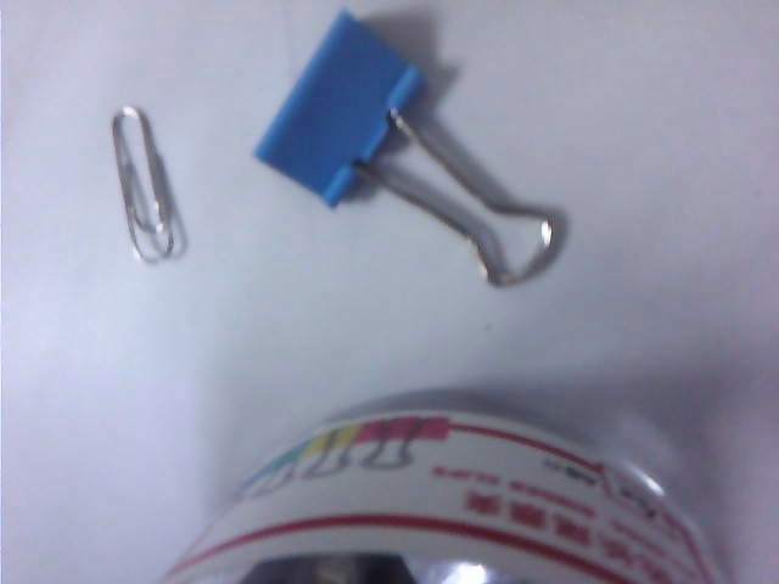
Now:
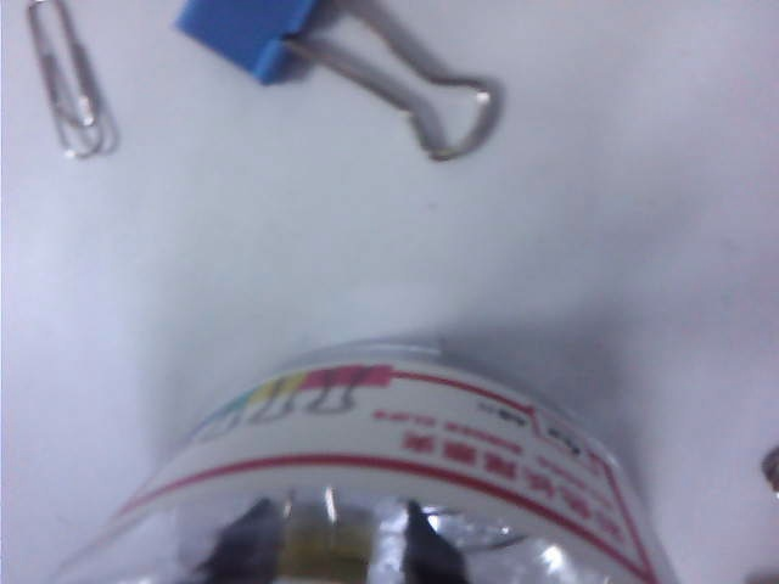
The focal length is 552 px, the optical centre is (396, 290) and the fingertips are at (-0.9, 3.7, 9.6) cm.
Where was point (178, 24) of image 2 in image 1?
[256, 154]
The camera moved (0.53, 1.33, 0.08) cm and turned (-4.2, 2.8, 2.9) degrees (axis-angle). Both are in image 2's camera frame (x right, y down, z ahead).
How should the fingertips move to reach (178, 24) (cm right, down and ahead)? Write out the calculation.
Same point in image 1: (256, 154)
Lens distortion: small
Corrected for the turn = (256, 154) rotated by (4.2, -2.8, -2.9) degrees = (216, 116)
Disparity in y = 116 - 24 = 92 px
Pixels from centre = 116 - 290 = -174 px
Depth = (focal length * move down - pixels from centre * move ahead) / disparity = (552 * 1.33 - (-174) * 0.08) / 92 = (734.16 - (-13.92)) / 92 = 748.08 / 92 = 8.1 cm
Right of the camera = (x - centre x) * depth / focal length = (178 - 396) * 8.1 / 552 = -3.2 cm
Down from the camera = (y - centre y) * depth / focal length = (24 - 290) * 8.1 / 552 = -3.9 cm
Offset = (right, down, depth) - fingertips = (-3.2, -3.9, 8.1) - (-0.9, 3.7, 9.6) = (-2.3, -7.6, -1.5) cm
Is that point where the fingertips would close? no
